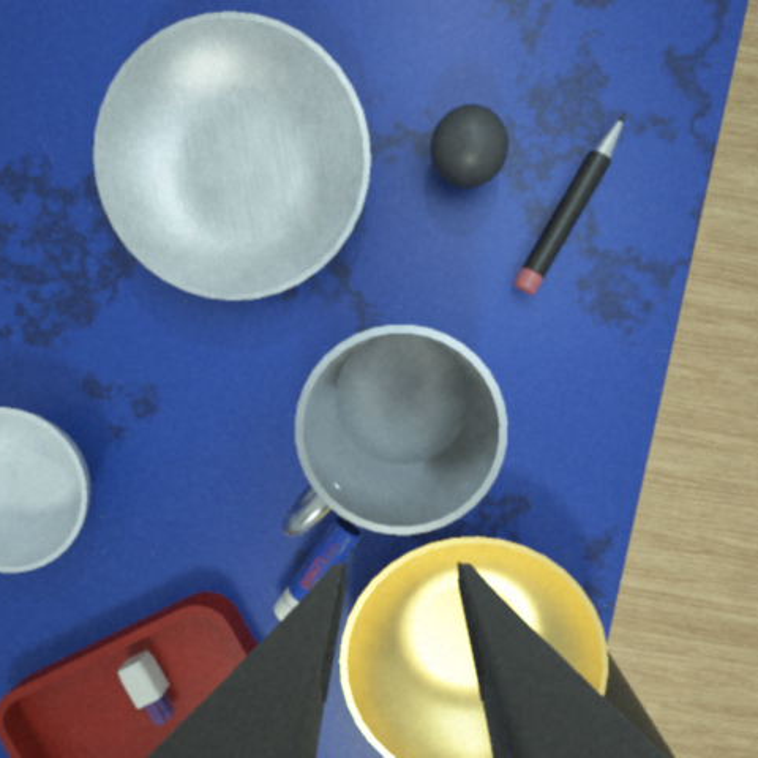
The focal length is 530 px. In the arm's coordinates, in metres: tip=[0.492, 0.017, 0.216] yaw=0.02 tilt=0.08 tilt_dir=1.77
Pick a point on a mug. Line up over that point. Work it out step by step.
Mug: at (397, 433)
Where the gripper would land: (404, 423)
Error right in the image: about -0.004 m
Error up in the image: about -0.006 m
Image right, in the arm's axes = (cos(yaw), sin(yaw)) = (cos(0.02), sin(0.02)) = (1.000, 0.020)
Image up, in the arm's axes = (-sin(yaw), cos(yaw)) = (-0.020, 1.000)
Move = error right * image right + error up * image up = -0.004 * (1.000, 0.020) + (-0.006) * (-0.020, 1.000) = (-0.004, -0.006) m
Target = tip + move = (0.492, 0.017) + (-0.004, -0.006) = (0.488, 0.011) m
Distance to move = sqrt((-0.004)^2 + (-0.006)^2) = 0.007 m
Lined up already (within 0.02 m)? 0.007 < 0.02, so yes
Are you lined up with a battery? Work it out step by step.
Battery: at (319, 561)
Where the gripper would land: (404, 423)
Error right in the image: about -0.048 m
Error up in the image: about -0.075 m
Image right, in the arm's axes = (cos(yaw), sin(yaw)) = (cos(0.02), sin(0.02)) = (1.000, 0.020)
Image up, in the arm's axes = (-sin(yaw), cos(yaw)) = (-0.020, 1.000)
Move = error right * image right + error up * image up = -0.048 * (1.000, 0.020) + (-0.075) * (-0.020, 1.000) = (-0.046, -0.076) m
Target = tip + move = (0.492, 0.017) + (-0.046, -0.076) = (0.446, -0.059) m
Distance to move = sqrt((-0.046)^2 + (-0.076)^2) = 0.089 m
Lined up (within 0.02 m)? 0.089 >= 0.02, so no
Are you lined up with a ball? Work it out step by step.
Ball: at (469, 146)
Where the gripper would land: (404, 423)
Error right in the image: about 0.033 m
Error up in the image: about 0.140 m
Image right, in the arm's axes = (cos(yaw), sin(yaw)) = (cos(0.02), sin(0.02)) = (1.000, 0.020)
Image up, in the arm's axes = (-sin(yaw), cos(yaw)) = (-0.020, 1.000)
Move = error right * image right + error up * image up = 0.033 * (1.000, 0.020) + 0.140 * (-0.020, 1.000) = (0.030, 0.141) m
Target = tip + move = (0.492, 0.017) + (0.030, 0.141) = (0.522, 0.158) m
Distance to move = sqrt(0.030^2 + 0.141^2) = 0.144 m
Lined up (within 0.02 m)? 0.144 >= 0.02, so no
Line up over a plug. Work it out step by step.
Plug: at (147, 686)
Where the gripper would land: (404, 423)
Error right in the image: about -0.150 m
Error up in the image: about -0.151 m
Image right, in the arm's axes = (cos(yaw), sin(yaw)) = (cos(0.02), sin(0.02)) = (1.000, 0.020)
Image up, in the arm's axes = (-sin(yaw), cos(yaw)) = (-0.020, 1.000)
Move = error right * image right + error up * image up = -0.150 * (1.000, 0.020) + (-0.151) * (-0.020, 1.000) = (-0.147, -0.154) m
Target = tip + move = (0.492, 0.017) + (-0.147, -0.154) = (0.345, -0.137) m
Distance to move = sqrt((-0.147)^2 + (-0.154)^2) = 0.213 m
Lined up already (within 0.02 m)? 0.213 >= 0.02, so no
